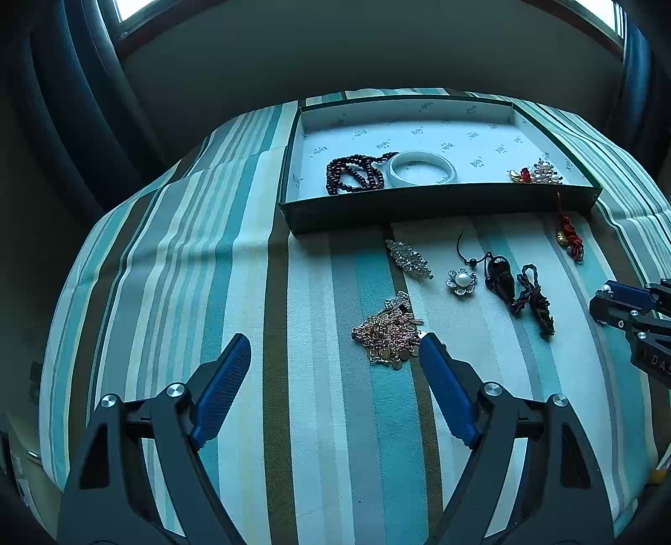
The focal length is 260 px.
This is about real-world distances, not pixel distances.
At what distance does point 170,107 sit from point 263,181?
68.9cm

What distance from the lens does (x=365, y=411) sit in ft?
0.425

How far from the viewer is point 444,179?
224 millimetres

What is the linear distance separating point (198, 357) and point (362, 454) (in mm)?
129

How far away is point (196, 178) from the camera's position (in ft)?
0.987

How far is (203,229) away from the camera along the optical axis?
9.37 inches

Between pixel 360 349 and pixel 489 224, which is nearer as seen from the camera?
pixel 360 349

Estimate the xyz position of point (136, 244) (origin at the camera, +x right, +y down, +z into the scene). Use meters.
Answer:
(-0.249, -0.033, 0.249)

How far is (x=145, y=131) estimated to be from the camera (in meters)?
0.553

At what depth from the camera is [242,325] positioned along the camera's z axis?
0.564 feet

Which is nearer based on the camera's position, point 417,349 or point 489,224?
point 417,349

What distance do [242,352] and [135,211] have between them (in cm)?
35.6

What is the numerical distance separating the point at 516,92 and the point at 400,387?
1010 mm

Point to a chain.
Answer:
[388, 333]

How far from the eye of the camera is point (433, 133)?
10.95 inches

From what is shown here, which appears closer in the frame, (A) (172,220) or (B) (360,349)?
(B) (360,349)

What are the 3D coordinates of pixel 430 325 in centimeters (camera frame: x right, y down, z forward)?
(6.0, 3.4, 15.2)

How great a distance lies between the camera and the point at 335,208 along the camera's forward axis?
0.186m
